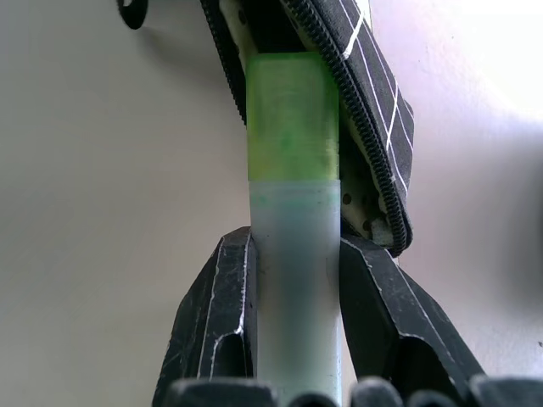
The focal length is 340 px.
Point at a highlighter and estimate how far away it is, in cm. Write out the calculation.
Position in the image: (292, 212)
Edge pixels: (251, 230), (340, 227)
Span in pixels = sqrt((340 - 251)**2 + (230 - 227)**2) = 89 px
Physical span ~ 2.3 cm
Depth = focal length * physical span / span in pixels = 340 * 2.3 / 89 = 8.8 cm
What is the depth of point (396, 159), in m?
0.099
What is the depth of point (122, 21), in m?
0.146
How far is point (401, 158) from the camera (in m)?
0.104
